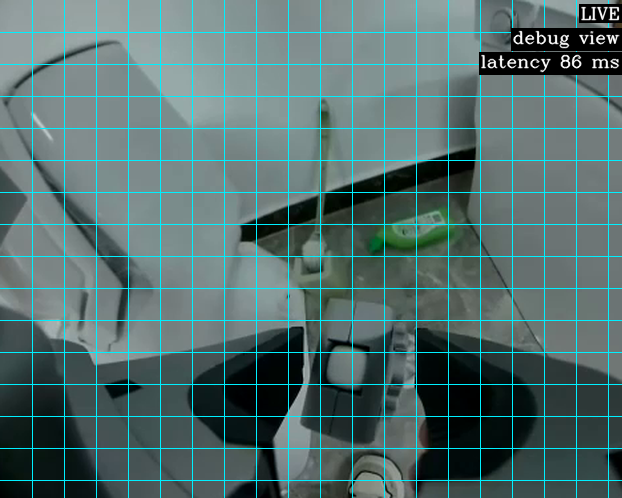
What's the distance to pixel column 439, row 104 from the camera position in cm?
34.3 centimetres.
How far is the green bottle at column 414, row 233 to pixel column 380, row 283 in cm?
14.9 centimetres.
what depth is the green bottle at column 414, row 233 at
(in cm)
44.6 centimetres.
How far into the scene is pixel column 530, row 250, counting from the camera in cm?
21.7 centimetres.
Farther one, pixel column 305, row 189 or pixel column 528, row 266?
Pixel column 305, row 189.
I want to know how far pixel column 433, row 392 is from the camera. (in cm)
6.7 centimetres.
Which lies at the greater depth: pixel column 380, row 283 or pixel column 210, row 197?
Pixel column 380, row 283.
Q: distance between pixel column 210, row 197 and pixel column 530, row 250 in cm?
51.0 centimetres.
